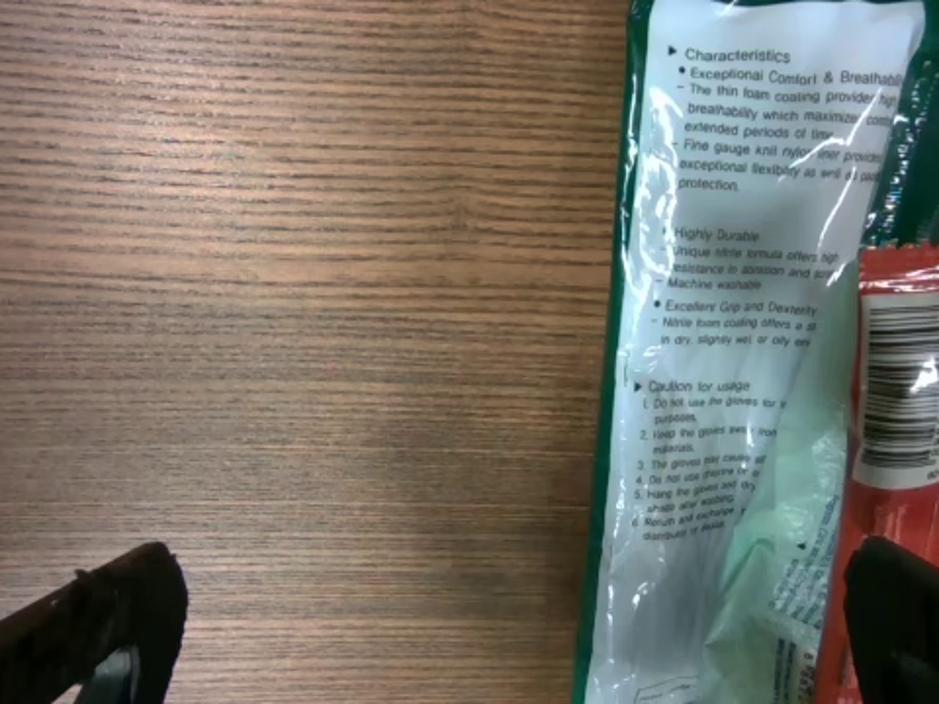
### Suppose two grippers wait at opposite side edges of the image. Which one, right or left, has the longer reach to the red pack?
left

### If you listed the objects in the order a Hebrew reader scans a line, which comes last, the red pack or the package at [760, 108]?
the package

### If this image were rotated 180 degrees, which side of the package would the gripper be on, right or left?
right

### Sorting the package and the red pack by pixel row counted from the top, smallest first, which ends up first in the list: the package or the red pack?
the package

